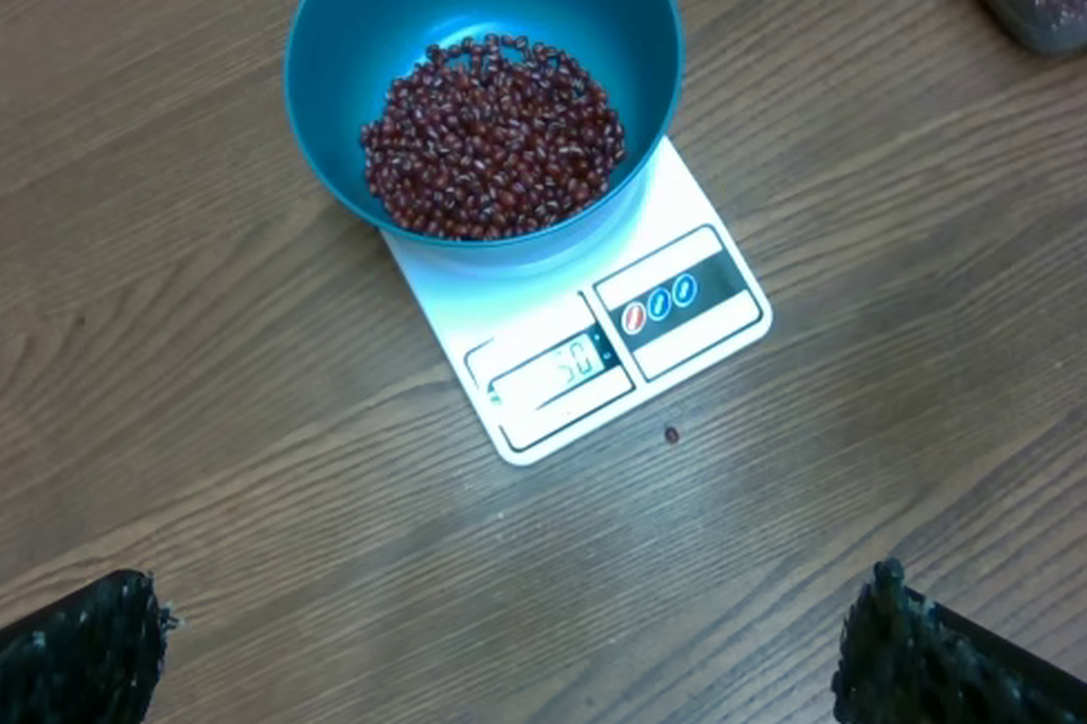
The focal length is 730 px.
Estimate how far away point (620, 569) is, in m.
0.354
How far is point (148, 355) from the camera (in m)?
0.395
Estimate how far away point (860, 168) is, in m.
0.386
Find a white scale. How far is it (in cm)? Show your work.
Location: (584, 315)
Edge pixels: (448, 354), (717, 214)
Size in pixels = √((717 - 448)² + (354 - 214)²) = 303 px
Physical size ≈ 15.2 cm
Depth = focal length × physical size / size in pixels = 730 × 15.2 / 303 = 36.6 cm
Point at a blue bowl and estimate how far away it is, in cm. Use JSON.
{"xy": [390, 3], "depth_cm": 35.0}
